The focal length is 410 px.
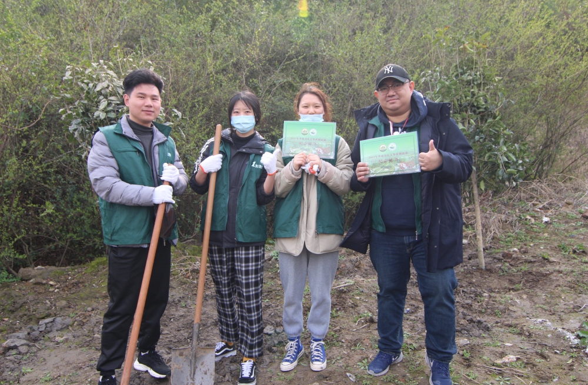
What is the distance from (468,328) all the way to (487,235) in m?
2.70

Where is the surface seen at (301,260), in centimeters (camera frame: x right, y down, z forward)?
(5, 50, 301)

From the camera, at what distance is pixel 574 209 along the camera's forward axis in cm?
671

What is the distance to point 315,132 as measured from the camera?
2930 millimetres

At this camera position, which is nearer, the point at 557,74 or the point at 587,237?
the point at 587,237

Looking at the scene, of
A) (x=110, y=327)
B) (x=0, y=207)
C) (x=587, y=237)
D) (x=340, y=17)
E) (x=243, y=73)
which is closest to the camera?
(x=110, y=327)

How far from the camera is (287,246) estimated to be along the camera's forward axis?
295 cm

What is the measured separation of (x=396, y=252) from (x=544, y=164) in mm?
6372

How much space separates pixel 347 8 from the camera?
8.66 meters

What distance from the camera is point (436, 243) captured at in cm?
257

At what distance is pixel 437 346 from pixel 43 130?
16.1 ft

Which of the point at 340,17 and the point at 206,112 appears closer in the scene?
the point at 206,112

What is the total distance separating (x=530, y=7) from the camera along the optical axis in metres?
7.34

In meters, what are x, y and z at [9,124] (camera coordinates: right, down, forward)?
(-3.22, -0.76, 4.64)

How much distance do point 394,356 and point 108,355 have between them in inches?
79.0

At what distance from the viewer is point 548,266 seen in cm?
498

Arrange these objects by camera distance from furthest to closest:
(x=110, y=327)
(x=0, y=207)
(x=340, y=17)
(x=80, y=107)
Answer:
(x=340, y=17) → (x=0, y=207) → (x=80, y=107) → (x=110, y=327)

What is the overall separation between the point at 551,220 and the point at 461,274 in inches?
96.6

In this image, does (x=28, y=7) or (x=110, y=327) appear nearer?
(x=110, y=327)

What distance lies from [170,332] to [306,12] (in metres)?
7.41

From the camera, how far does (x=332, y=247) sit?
116 inches

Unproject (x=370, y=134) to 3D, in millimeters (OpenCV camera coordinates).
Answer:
(534, -405, 2855)

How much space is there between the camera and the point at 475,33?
4.69 meters
